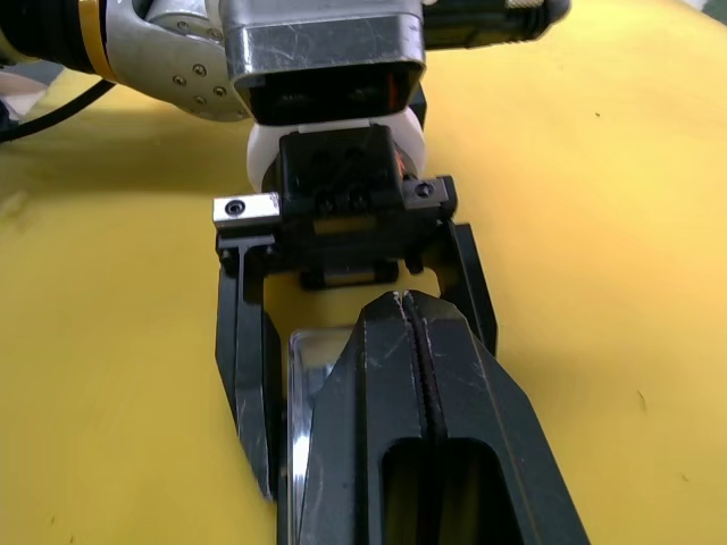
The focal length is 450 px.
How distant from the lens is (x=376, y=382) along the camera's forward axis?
0.07 meters

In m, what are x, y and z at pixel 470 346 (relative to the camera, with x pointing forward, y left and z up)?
(0.071, -0.017, -0.012)

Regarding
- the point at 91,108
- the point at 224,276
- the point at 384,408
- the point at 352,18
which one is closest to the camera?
the point at 384,408

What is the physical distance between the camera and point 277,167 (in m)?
0.14

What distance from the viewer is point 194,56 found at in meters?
0.17

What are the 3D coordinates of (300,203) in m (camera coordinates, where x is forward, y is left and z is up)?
(0.125, 0.017, 0.018)

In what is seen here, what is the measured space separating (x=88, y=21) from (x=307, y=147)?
0.373ft

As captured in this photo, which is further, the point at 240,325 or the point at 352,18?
the point at 240,325

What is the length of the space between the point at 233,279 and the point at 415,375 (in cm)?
8.1

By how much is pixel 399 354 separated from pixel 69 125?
224 millimetres

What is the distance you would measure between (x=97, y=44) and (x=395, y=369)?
18.5 cm

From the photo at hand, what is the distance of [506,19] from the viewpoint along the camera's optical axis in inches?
4.13

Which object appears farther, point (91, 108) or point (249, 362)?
point (91, 108)

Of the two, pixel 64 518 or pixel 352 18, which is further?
pixel 64 518

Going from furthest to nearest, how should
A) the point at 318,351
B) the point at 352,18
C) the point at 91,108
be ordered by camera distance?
the point at 91,108 > the point at 318,351 > the point at 352,18

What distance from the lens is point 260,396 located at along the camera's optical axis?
11.4 centimetres

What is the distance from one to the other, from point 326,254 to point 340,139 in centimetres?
3.7

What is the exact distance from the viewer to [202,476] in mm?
118

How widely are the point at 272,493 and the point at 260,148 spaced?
0.10m

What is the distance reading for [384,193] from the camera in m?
0.13

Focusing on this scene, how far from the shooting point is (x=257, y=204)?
0.13 metres

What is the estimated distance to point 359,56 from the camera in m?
0.08

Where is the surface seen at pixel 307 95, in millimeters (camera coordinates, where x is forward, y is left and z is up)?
(93, 12, 36)
